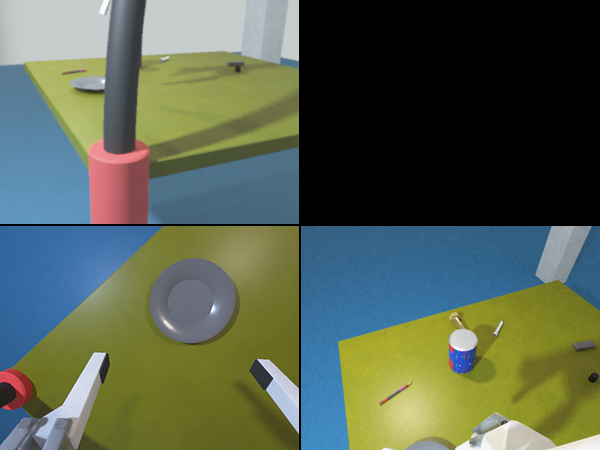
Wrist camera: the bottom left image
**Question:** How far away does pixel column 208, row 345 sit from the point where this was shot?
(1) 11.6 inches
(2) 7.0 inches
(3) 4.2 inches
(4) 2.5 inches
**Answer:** (1)

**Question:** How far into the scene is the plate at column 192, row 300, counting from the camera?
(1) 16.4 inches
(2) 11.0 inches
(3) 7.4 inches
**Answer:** (2)

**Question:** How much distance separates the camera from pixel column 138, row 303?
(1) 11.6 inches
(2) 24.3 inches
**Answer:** (1)

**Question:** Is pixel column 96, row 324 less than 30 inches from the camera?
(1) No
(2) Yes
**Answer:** (2)

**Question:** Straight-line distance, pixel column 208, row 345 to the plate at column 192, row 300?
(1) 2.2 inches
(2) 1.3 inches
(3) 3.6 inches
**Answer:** (3)

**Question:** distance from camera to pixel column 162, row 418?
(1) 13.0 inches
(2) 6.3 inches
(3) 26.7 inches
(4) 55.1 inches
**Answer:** (1)

